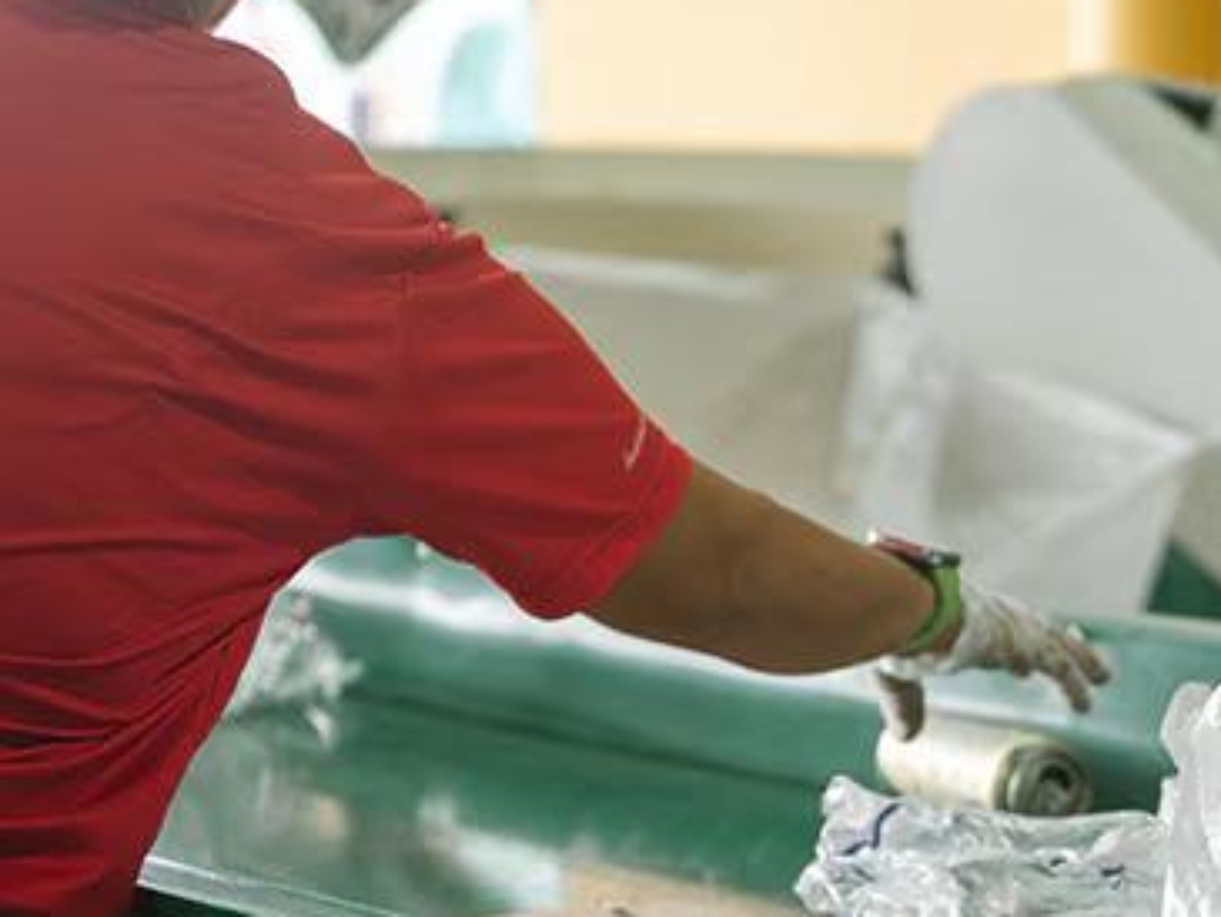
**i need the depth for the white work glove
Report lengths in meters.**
3.08

